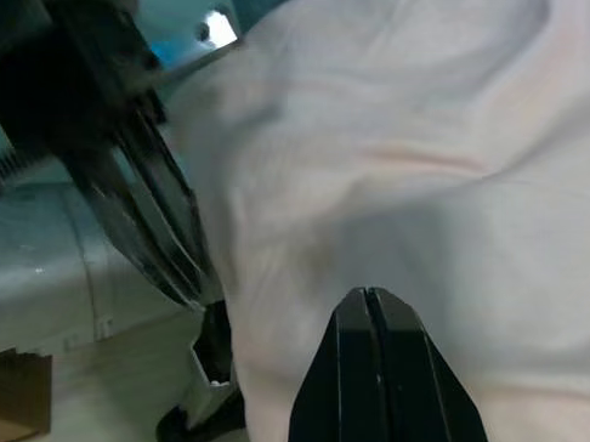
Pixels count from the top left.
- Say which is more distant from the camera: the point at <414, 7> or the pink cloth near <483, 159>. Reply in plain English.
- The point at <414, 7> sits farther back.
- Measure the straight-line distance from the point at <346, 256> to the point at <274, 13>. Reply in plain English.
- About 16.9 cm apart.
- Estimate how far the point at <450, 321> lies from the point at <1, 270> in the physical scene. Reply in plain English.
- roughly 23.4 cm
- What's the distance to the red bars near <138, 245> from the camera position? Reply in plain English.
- I'd need a view that shows the red bars, and this one doesn't.
